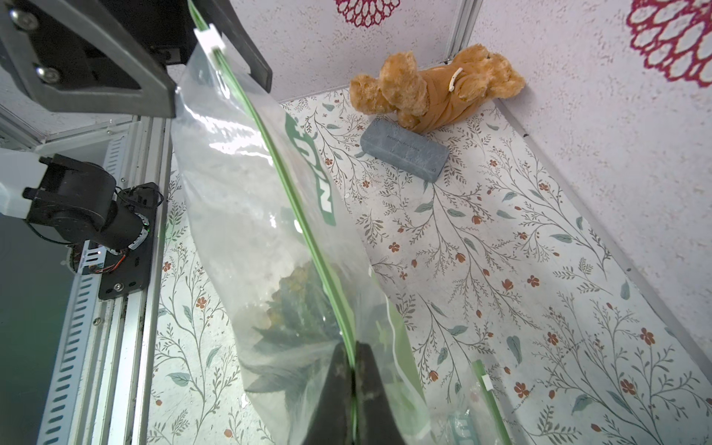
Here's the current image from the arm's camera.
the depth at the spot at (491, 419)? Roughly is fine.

31 cm

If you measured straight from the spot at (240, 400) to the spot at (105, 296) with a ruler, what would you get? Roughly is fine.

27 cm

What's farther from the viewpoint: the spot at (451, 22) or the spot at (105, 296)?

The spot at (451, 22)

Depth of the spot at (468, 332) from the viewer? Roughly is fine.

36 cm

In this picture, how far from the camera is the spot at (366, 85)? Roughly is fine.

47 cm

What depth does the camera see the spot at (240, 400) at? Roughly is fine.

33 cm

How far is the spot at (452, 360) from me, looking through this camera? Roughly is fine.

34 cm

